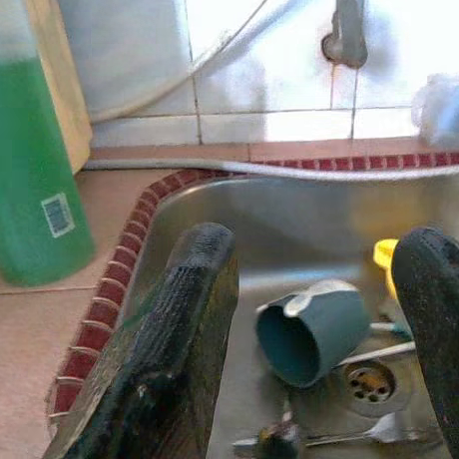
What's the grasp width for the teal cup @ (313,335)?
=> 0.075 m
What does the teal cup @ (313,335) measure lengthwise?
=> 0.111 m
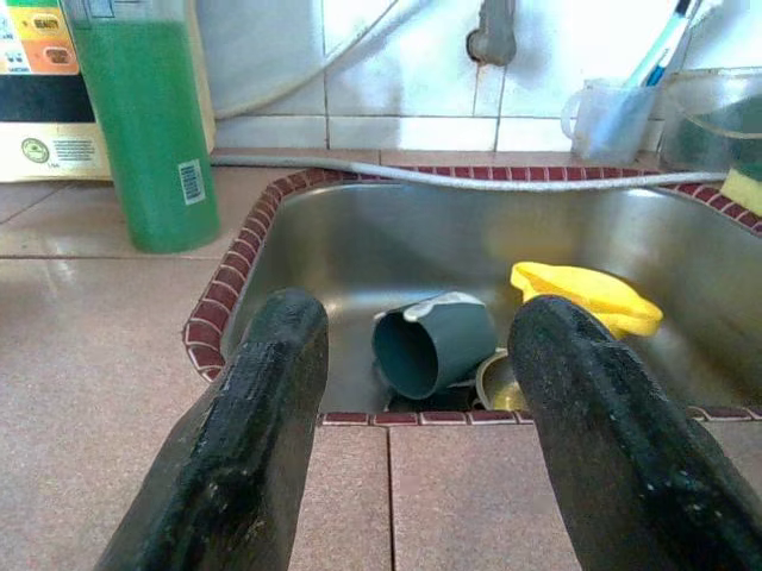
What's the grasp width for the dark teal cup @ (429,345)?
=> 0.076 m
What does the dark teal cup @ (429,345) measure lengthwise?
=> 0.112 m
